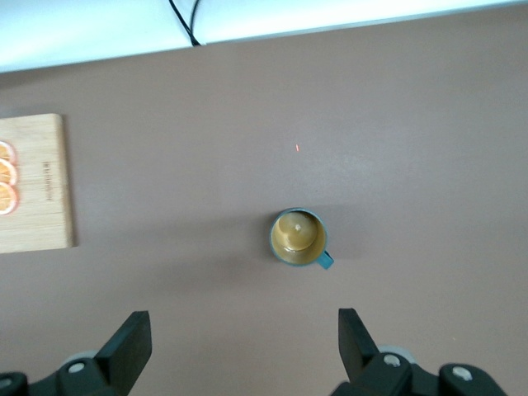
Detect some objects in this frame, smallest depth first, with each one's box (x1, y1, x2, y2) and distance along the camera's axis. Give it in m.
- blue mug: [269, 208, 334, 269], 0.538 m
- orange slice: [0, 158, 17, 186], 0.554 m
- orange slice: [0, 141, 16, 164], 0.554 m
- orange slice: [0, 182, 18, 215], 0.555 m
- wooden cutting board: [0, 114, 73, 253], 0.555 m

